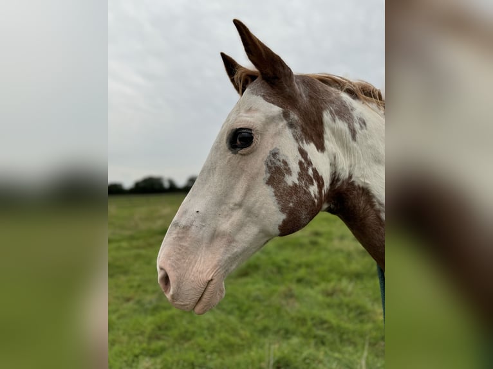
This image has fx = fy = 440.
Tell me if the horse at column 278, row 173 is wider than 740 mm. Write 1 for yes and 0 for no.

0

